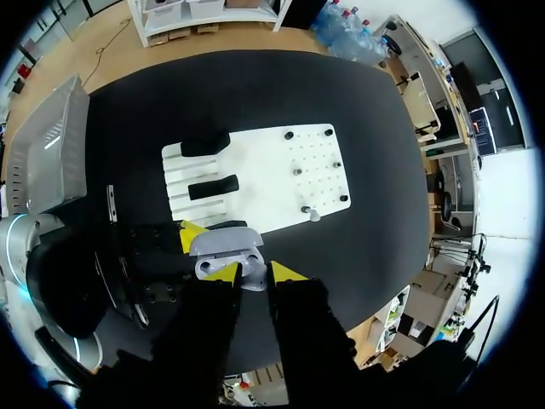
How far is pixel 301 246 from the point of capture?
28.8cm

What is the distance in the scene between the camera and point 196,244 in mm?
105

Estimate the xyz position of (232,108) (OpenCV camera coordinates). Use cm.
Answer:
(-4.6, -14.6, 26.4)

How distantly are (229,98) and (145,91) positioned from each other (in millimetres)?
159

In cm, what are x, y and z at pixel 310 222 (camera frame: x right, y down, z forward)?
(8.1, 4.0, 29.1)

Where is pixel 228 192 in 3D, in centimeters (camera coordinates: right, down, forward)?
(-4.7, -0.8, 25.5)

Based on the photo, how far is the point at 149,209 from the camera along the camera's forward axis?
0.233 meters

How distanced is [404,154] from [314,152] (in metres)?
0.309

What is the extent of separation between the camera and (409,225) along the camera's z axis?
361mm

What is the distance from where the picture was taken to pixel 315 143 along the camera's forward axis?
28.9 cm

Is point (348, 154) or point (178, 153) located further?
point (348, 154)

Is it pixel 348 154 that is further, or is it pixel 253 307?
pixel 348 154

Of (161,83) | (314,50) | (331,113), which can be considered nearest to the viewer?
(161,83)

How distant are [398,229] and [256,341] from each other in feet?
1.353

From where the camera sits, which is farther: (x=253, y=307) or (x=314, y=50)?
(x=314, y=50)

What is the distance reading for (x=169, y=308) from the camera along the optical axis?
0.234 meters

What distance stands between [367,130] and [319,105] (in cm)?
12.8

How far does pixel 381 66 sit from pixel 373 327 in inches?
112.30

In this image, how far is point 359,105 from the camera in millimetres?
327

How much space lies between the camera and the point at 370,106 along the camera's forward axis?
336mm

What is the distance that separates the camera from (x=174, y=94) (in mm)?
241

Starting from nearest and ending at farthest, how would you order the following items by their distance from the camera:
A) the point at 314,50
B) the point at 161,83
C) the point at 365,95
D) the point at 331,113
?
the point at 161,83 → the point at 331,113 → the point at 365,95 → the point at 314,50

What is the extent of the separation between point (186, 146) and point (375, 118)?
409mm
